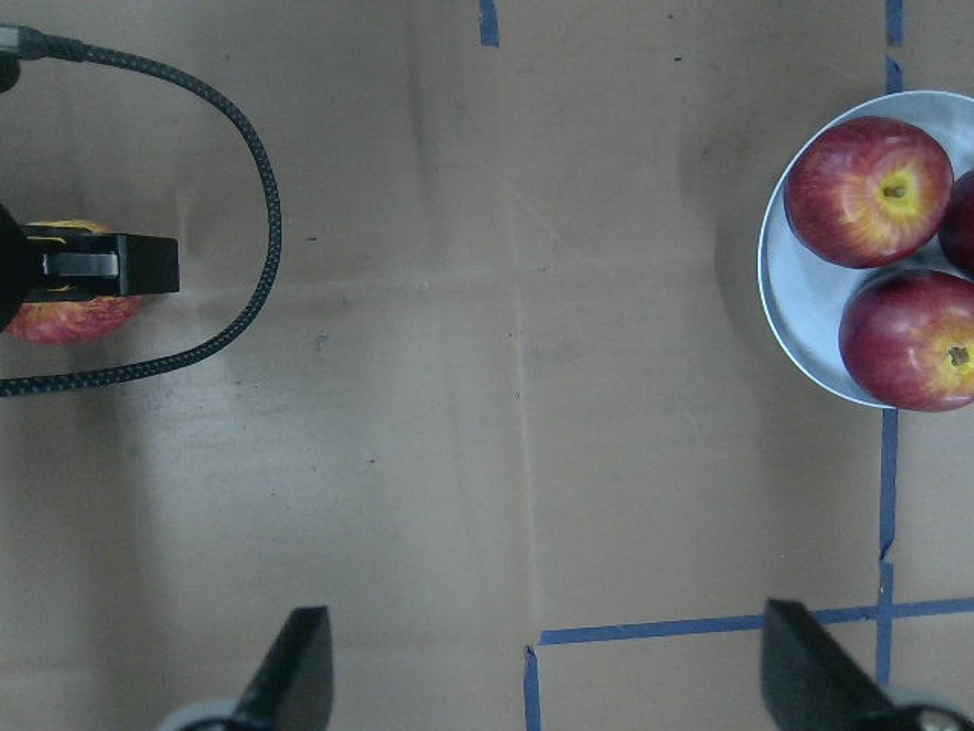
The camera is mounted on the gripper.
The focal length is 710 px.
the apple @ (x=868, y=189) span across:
7.7 cm
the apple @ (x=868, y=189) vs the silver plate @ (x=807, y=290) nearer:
the apple
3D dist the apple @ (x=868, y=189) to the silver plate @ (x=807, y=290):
8.5 cm
